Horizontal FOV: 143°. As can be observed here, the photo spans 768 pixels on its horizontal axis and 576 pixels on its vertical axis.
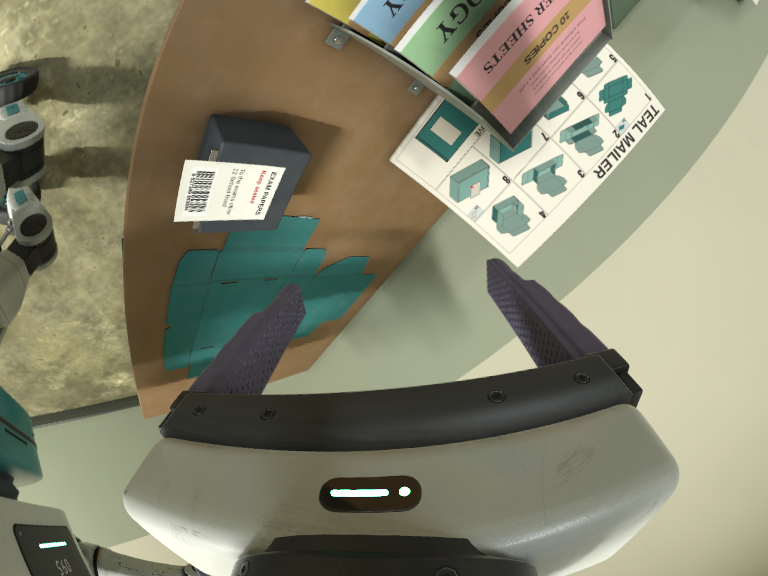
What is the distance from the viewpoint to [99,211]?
2.699ft

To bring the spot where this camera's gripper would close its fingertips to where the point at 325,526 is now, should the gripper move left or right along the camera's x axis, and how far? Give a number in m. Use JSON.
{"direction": "left", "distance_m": 0.016}

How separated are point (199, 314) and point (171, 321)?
61mm

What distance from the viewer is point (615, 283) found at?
554 mm

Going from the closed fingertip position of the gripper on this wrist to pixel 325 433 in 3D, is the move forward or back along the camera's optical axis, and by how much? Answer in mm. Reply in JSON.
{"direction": "back", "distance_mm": 143}

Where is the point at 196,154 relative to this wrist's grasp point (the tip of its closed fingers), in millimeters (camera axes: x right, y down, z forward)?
(-229, -158, 87)

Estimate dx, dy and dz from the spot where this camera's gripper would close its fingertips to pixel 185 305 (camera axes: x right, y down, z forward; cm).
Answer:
(-37.2, 3.3, 27.8)

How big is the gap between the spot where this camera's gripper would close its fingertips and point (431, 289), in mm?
673

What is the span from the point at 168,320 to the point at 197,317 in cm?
6.4

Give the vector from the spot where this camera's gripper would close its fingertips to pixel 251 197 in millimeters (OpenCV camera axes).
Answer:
(-156, -102, 107)

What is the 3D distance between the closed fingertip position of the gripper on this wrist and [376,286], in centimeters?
74.4

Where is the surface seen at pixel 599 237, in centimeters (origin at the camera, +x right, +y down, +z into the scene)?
(48.3, -11.3, 56.8)

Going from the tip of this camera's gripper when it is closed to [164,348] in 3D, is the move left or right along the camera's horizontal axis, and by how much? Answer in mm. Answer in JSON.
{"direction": "left", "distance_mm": 478}

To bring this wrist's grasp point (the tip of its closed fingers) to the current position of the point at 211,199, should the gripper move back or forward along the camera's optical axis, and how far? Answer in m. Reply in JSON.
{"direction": "forward", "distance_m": 0.074}

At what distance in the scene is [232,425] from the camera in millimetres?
69

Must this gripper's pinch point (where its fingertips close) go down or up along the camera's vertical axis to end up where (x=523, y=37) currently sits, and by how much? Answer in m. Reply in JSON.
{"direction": "up", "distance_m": 0.221}

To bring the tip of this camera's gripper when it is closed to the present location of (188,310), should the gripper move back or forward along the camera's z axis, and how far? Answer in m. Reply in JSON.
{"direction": "forward", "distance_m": 0.294}

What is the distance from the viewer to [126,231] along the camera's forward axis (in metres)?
0.301

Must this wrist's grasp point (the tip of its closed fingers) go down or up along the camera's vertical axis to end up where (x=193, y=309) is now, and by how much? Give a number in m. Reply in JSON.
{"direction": "down", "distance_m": 0.041}

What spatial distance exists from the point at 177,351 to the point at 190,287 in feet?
0.742
